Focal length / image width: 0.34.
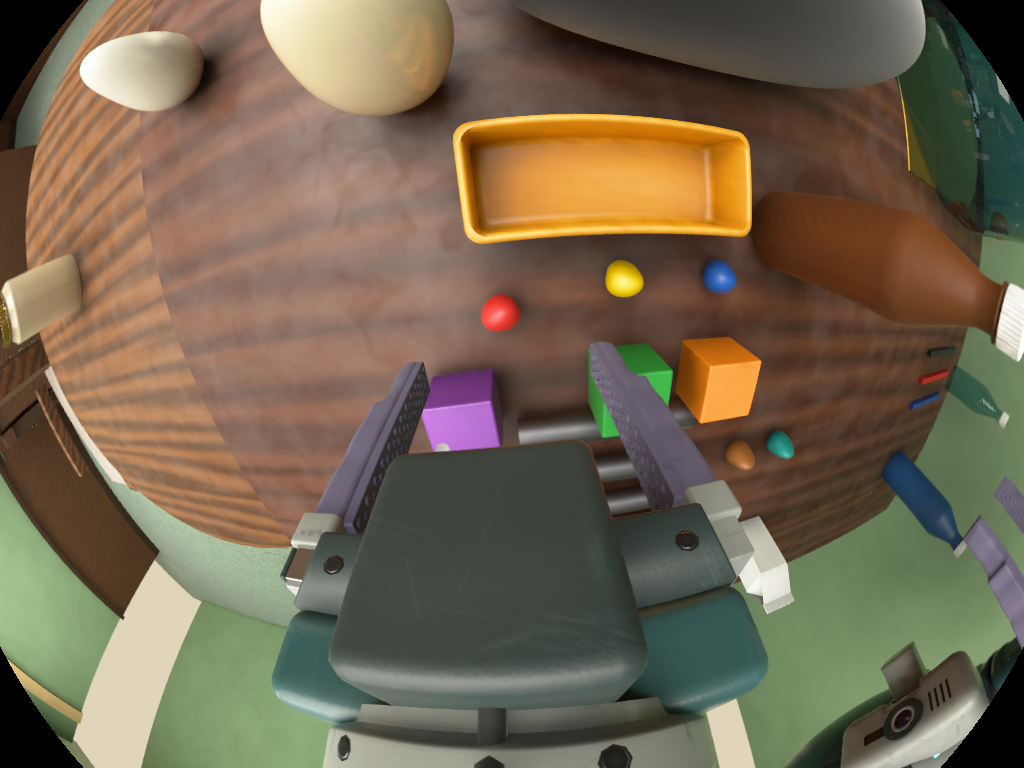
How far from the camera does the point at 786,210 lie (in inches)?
6.59

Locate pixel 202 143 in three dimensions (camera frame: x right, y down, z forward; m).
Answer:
(-0.264, -0.205, 0.158)

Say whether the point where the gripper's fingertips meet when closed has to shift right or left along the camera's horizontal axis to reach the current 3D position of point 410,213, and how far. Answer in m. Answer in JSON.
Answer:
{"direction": "left", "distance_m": 0.067}

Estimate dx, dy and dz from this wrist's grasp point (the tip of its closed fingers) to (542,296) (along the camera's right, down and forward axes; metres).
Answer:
(0.024, -0.054, 0.074)

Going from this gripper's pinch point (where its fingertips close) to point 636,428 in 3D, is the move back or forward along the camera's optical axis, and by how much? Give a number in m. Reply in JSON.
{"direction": "back", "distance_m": 0.065}

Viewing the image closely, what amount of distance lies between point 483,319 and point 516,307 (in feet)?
0.077

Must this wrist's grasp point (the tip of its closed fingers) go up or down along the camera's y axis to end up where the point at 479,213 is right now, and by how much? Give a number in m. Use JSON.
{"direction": "up", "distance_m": 0.103}

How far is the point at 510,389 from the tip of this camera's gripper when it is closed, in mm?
110

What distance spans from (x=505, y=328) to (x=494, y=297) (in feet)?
0.073

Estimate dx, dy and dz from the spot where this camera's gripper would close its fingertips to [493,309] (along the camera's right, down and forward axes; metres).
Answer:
(-0.010, -0.040, 0.055)

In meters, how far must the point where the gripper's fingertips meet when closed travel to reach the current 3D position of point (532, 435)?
0.114

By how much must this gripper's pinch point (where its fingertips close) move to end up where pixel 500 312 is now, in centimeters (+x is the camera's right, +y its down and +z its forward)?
(-0.6, -3.8, 5.3)

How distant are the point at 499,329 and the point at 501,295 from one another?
0.023 m

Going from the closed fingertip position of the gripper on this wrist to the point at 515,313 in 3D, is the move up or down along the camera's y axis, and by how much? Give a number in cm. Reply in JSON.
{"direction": "up", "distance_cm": 3.9}

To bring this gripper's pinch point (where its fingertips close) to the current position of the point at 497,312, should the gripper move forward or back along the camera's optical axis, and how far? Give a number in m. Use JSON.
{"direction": "forward", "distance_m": 0.054}

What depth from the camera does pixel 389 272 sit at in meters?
0.230

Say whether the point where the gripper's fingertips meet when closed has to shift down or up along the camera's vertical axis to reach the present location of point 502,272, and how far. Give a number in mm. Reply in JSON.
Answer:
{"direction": "up", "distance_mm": 69}

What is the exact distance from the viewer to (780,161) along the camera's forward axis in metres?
0.181

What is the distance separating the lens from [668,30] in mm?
89

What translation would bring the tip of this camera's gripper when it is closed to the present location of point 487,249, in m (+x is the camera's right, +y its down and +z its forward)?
(-0.015, -0.084, 0.057)
